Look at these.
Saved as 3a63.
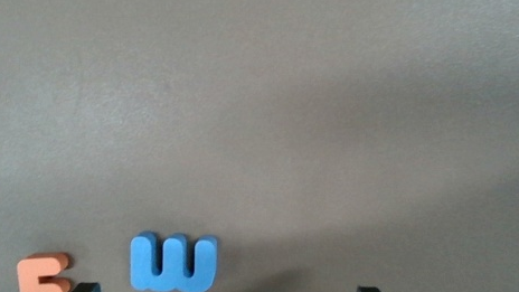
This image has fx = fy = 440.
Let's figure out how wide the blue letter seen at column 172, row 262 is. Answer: approximately 25 mm
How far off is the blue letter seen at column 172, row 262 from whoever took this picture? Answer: approximately 186 mm
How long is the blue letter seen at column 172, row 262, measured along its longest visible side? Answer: approximately 38 mm
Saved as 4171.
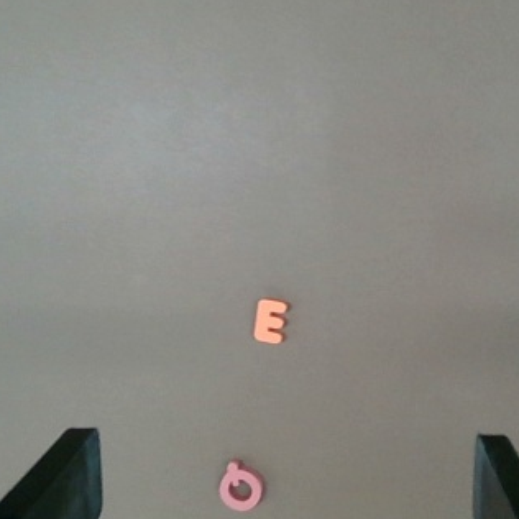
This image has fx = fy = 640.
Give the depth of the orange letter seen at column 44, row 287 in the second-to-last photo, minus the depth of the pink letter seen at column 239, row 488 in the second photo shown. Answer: -299 mm
